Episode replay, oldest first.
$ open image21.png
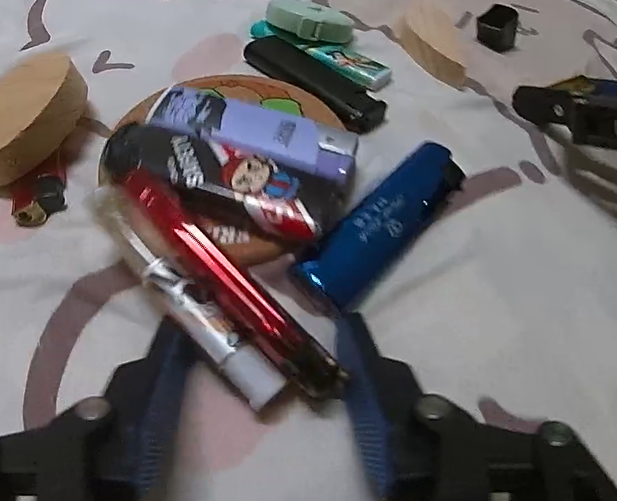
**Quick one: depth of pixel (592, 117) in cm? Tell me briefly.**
14.8 centimeters or so.

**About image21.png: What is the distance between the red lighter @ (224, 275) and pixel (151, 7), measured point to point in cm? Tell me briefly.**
Close to 20.7 centimeters.

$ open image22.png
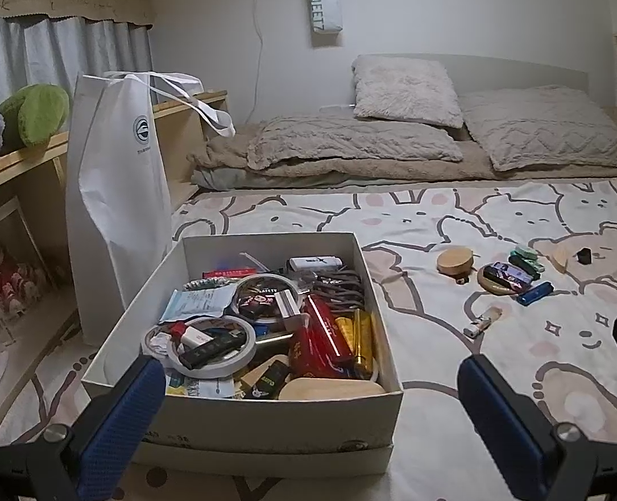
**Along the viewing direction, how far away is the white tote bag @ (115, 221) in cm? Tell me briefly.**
About 39.8 centimeters from the camera.

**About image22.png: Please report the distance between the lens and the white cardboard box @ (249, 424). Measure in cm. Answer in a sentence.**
I'd say 23.7 centimeters.

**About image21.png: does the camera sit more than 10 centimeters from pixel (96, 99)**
Yes.

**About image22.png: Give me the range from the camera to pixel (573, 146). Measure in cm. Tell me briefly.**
92.2 centimeters, roughly.

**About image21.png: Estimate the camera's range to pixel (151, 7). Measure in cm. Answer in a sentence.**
I'd say 22.4 centimeters.

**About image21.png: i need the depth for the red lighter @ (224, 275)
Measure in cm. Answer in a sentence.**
It's 11.2 centimeters away.

